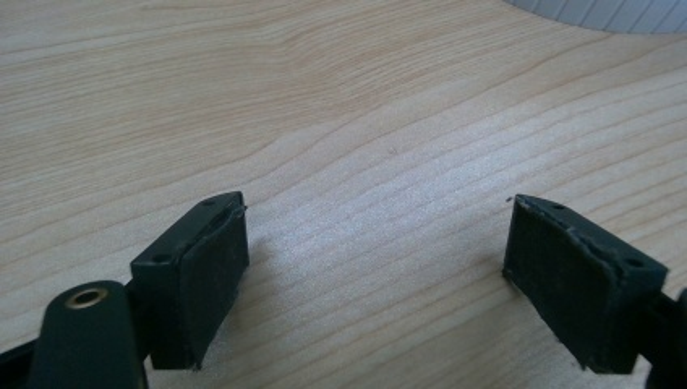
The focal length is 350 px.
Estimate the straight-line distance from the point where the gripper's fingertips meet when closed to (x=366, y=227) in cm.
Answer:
0.5

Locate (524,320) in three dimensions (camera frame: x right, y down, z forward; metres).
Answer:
(0.053, 0.037, 0.101)

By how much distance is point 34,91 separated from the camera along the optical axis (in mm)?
135

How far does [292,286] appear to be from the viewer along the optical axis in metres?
0.104

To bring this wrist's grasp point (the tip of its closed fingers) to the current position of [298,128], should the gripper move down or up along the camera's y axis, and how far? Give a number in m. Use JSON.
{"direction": "up", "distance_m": 0.031}

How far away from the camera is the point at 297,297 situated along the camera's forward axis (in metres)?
0.102

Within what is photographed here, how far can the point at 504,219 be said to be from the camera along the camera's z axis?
0.115 metres

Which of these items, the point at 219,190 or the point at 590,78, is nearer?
the point at 219,190

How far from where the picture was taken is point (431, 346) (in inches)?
3.83

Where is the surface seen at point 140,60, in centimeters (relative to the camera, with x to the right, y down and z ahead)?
(-8.4, -5.5, 14.4)

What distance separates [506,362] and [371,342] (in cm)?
3.7

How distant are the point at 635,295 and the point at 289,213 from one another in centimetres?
8.8

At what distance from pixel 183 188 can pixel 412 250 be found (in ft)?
0.255

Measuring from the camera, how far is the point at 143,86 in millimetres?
138

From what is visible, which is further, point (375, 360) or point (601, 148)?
point (601, 148)

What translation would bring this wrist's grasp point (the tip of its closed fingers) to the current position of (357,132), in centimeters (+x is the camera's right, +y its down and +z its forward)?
(-0.5, -2.9, 1.7)

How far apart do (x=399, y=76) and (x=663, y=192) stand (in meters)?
0.102

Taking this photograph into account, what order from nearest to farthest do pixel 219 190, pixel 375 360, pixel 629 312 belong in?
pixel 629 312 → pixel 375 360 → pixel 219 190

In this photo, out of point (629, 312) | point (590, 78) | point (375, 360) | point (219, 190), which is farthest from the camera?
point (590, 78)

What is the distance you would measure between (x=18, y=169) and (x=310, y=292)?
0.109m

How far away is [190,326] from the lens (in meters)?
0.065

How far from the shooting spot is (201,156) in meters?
0.123

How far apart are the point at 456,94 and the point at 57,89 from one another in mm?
157

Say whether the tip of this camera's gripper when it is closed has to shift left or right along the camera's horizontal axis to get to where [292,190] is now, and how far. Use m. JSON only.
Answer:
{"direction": "left", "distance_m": 0.027}

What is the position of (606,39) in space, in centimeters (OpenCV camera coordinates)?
(11.9, -6.9, 15.6)

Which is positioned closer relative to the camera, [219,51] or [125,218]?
[125,218]

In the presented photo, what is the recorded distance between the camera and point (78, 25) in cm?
15.4
